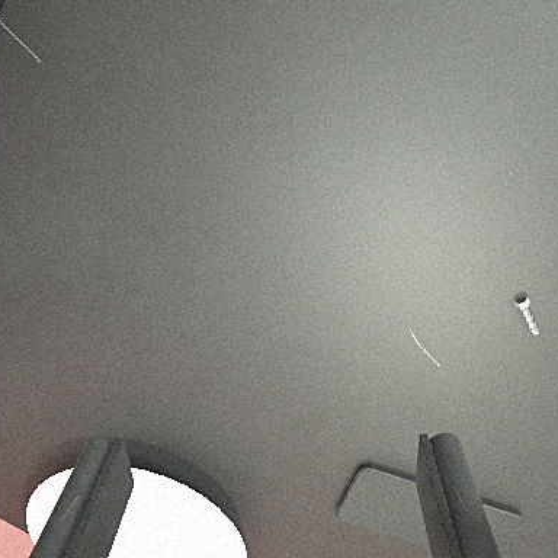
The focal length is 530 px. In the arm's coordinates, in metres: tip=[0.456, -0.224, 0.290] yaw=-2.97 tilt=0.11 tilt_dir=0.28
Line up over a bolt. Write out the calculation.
Bolt: at (526, 313)
Spot straight below the gripper: (337, 166)
Offset right in the picture ≈ 0.127 m
Offset up in the picture ≈ -0.096 m
Picture right, in the arm's axes = (cos(yaw), sin(yaw)) = (cos(-2.97), sin(-2.97)) = (-0.985, -0.171)
Picture up, in the arm's axes = (-sin(yaw), cos(yaw)) = (0.171, -0.985)
Move = offset right × picture right + offset up × picture up = 0.127 × (-0.985, -0.171) + (-0.096) × (0.171, -0.985) = (-0.142, 0.073) m
New position = tip + move = (0.456, -0.224) + (-0.142, 0.073) = (0.314, -0.151) m
Length of the move = √((-0.142)² + 0.073²) = 0.160 m
Already lined up (within 0.02 m)? 0.160 ≥ 0.02, so no
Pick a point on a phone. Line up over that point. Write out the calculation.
Phone: at (400, 509)
Spot straight below the gripper: (337, 166)
Offset right in the picture ≈ 0.056 m
Offset up in the picture ≈ -0.297 m
Picture right, in the arm's axes = (cos(yaw), sin(yaw)) = (cos(-2.97), sin(-2.97)) = (-0.985, -0.171)
Picture up, in the arm's axes = (-sin(yaw), cos(yaw)) = (0.171, -0.985)
Move = offset right × picture right + offset up × picture up = 0.056 × (-0.985, -0.171) + (-0.297) × (0.171, -0.985) = (-0.106, 0.283) m
New position = tip + move = (0.456, -0.224) + (-0.106, 0.283) = (0.350, 0.059) m
Length of the move = √((-0.106)² + 0.283²) = 0.302 m
Already lined up (within 0.02 m)? 0.302 ≥ 0.02, so no
